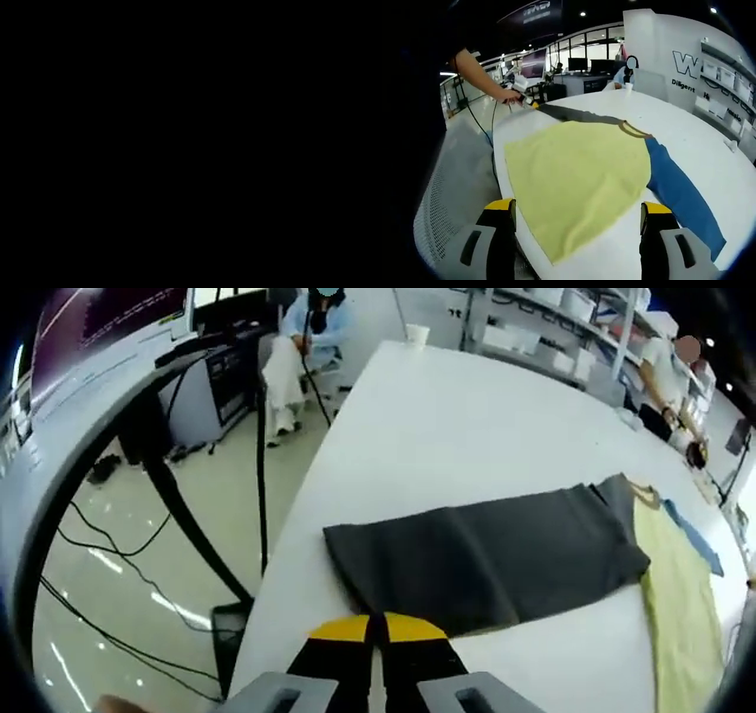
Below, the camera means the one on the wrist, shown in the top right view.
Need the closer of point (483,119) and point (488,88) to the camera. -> point (488,88)
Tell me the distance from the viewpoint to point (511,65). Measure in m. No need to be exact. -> roughly 4.6 m
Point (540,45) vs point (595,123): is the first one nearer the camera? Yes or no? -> no
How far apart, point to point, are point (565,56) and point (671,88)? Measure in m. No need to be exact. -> roughly 4.5 m
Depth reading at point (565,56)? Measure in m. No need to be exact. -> roughly 4.4 m
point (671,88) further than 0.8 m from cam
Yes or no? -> yes
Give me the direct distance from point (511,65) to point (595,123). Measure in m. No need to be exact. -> roughly 6.6 m
